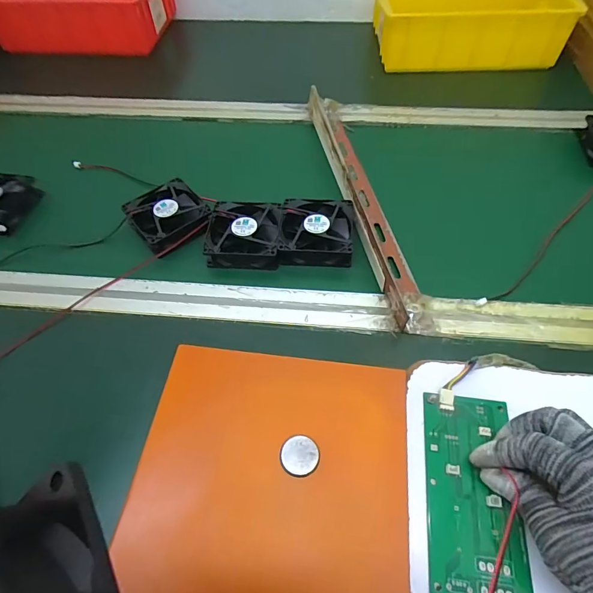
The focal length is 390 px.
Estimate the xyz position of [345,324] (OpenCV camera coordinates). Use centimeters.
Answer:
(4.8, 2.7, 38.2)

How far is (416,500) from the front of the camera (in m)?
0.281

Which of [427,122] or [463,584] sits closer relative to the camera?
[463,584]

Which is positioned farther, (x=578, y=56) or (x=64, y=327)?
(x=578, y=56)

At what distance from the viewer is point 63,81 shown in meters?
0.630

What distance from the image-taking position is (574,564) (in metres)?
0.220

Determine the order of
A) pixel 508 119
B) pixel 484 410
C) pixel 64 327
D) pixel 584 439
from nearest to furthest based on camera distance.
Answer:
1. pixel 584 439
2. pixel 484 410
3. pixel 64 327
4. pixel 508 119

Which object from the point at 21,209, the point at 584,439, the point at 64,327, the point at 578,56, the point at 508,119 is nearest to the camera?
the point at 584,439

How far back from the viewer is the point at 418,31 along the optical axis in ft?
1.940

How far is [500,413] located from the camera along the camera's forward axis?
1.023 ft

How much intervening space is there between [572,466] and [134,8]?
2.699 ft

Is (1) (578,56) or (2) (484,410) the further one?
(1) (578,56)

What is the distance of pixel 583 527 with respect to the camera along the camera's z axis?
221 millimetres

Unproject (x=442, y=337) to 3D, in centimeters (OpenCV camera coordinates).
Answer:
(13.9, 3.9, 37.3)

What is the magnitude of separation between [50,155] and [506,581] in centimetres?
65.3

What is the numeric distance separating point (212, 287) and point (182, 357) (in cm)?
9.1

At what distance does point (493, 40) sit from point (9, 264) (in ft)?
2.390

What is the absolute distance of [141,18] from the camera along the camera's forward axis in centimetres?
65.7

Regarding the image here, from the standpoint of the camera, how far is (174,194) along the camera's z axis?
1.527 ft

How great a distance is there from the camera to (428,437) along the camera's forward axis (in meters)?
0.305

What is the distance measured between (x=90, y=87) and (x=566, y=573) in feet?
2.719

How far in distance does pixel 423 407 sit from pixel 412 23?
56.9 centimetres

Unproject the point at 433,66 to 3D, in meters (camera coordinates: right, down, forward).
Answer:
(0.222, -0.372, 0.633)
